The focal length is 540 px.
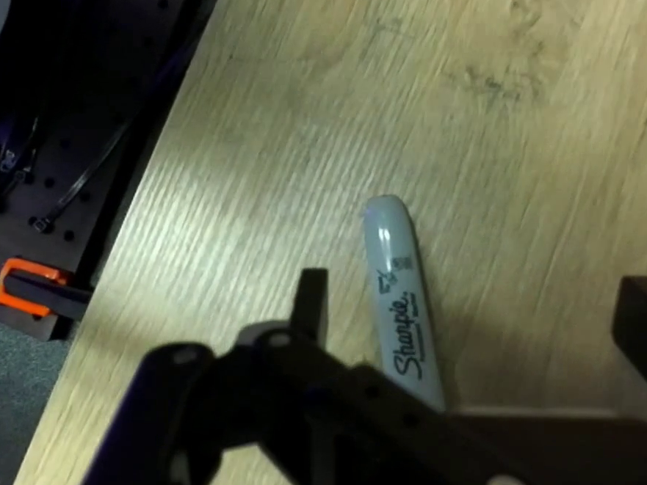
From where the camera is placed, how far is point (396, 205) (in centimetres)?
21.9

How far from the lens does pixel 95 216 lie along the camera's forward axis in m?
0.322

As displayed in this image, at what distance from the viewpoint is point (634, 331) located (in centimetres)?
14.3

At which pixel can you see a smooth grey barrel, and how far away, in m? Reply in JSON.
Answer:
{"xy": [405, 307], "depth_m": 0.209}

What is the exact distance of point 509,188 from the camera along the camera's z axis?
0.718 ft

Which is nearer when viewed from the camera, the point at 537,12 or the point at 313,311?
the point at 313,311

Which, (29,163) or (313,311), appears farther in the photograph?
(29,163)

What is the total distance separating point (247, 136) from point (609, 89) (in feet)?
0.506

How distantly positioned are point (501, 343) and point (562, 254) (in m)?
0.044

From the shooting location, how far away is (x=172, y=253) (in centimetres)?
24.2

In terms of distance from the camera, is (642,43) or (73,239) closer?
(642,43)

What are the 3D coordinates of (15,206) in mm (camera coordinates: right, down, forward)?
(-180, -21, 331)

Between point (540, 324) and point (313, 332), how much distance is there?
0.126 m

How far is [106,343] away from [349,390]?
184 millimetres

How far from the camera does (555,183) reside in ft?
0.707

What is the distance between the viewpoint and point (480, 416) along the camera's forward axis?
9.4 cm

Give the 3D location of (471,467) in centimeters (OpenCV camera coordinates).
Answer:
(2.0, 3.0, 7.1)

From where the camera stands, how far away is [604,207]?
21.1cm
